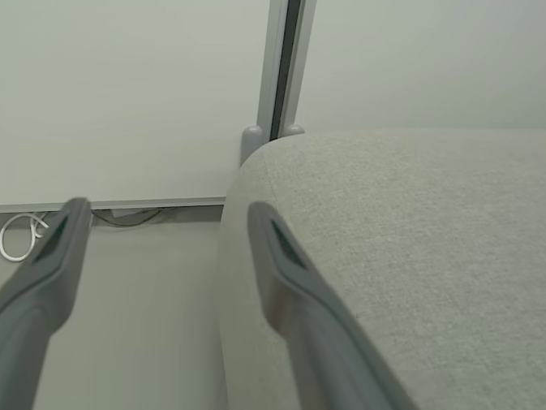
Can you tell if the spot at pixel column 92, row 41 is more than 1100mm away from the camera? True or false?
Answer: False.
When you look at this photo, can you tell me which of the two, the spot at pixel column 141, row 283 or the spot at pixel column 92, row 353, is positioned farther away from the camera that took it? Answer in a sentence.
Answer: Of the spot at pixel column 141, row 283 and the spot at pixel column 92, row 353, the more distant from the viewpoint is the spot at pixel column 141, row 283.
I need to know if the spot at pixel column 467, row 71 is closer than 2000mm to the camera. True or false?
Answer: True.
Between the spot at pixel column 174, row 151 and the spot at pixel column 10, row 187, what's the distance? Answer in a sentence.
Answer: Measured in 3D, the distance from the spot at pixel column 174, row 151 to the spot at pixel column 10, row 187 is 342mm.
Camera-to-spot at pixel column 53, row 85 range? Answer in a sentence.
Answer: The estimated depth of the spot at pixel column 53, row 85 from the camera is 614mm.
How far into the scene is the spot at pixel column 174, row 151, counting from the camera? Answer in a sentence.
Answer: The depth at the spot at pixel column 174, row 151 is 749mm.
